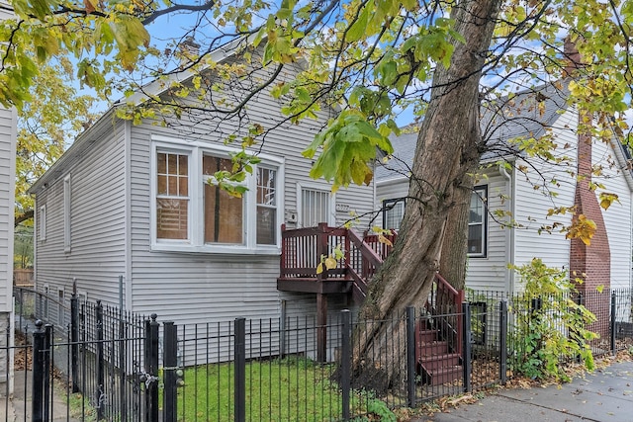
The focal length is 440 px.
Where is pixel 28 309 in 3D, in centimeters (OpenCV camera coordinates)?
(-959, 329, 1477)

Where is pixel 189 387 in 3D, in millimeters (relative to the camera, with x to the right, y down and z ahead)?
(-1910, 2660, 6672)

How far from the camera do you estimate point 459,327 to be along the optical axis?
7402mm

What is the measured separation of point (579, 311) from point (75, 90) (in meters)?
17.3

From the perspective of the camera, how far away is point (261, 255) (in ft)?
31.3

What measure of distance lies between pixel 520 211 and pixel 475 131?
470 centimetres

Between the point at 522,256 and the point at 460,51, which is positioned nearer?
the point at 460,51

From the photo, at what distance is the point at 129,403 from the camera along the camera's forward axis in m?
4.75

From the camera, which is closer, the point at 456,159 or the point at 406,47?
the point at 406,47

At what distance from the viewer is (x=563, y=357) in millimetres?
8789

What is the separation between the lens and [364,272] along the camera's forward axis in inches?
340

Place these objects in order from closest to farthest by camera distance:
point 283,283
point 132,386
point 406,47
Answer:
point 406,47, point 132,386, point 283,283

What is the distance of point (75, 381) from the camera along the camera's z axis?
666 centimetres

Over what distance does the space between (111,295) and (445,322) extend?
6249 mm

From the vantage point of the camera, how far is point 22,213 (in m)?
19.6

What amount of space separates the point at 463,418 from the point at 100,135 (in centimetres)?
846

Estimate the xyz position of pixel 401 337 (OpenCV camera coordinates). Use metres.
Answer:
(1.29, 1.93, 6.77)

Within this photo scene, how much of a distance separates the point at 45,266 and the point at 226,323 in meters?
9.22

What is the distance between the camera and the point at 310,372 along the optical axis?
7723 mm

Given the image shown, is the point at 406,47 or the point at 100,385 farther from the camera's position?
the point at 100,385

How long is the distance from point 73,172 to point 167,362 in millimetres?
8890

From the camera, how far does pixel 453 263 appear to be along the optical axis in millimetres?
8477

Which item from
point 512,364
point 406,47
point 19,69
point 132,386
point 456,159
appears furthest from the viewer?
point 512,364
